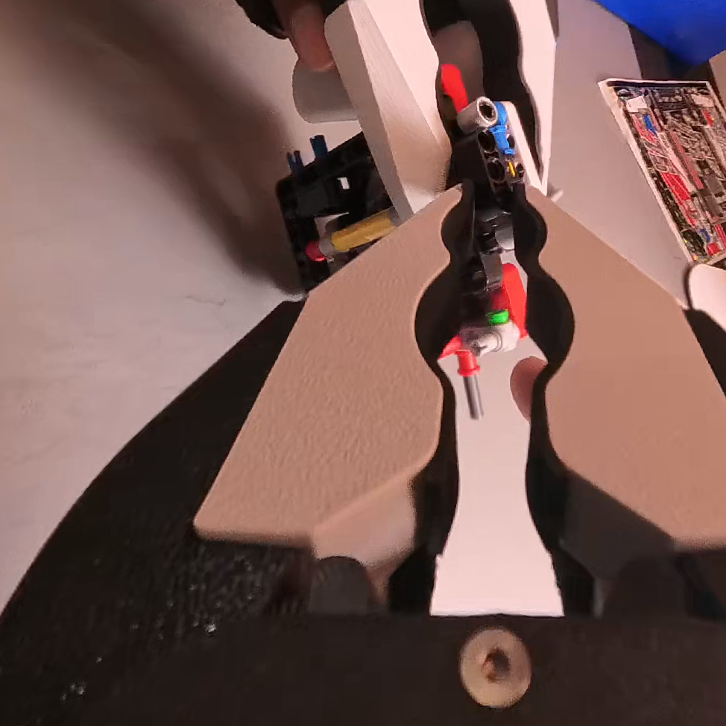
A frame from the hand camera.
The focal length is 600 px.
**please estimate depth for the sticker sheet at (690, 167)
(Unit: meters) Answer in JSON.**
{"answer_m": 0.431}

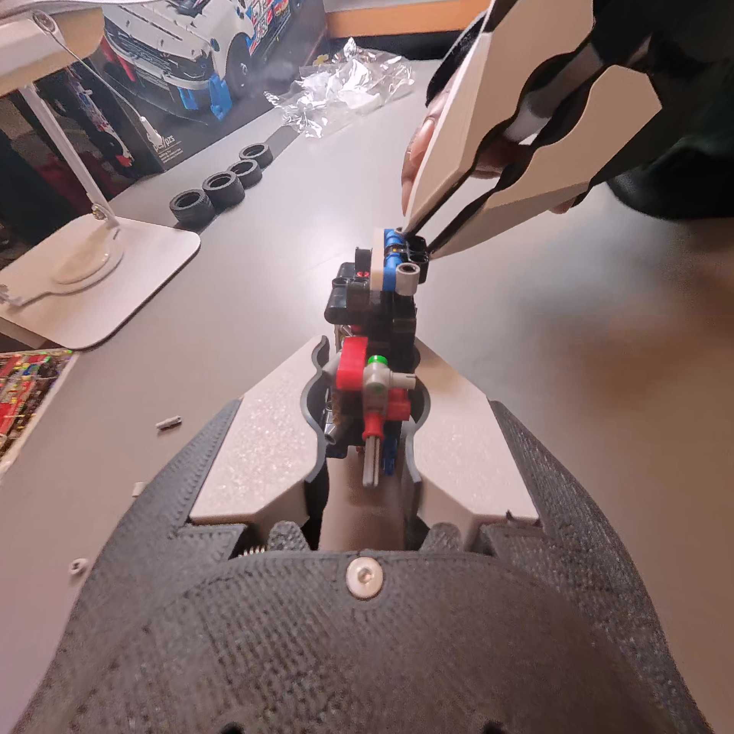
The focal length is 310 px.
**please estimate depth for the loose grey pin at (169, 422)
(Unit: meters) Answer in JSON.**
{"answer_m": 0.219}

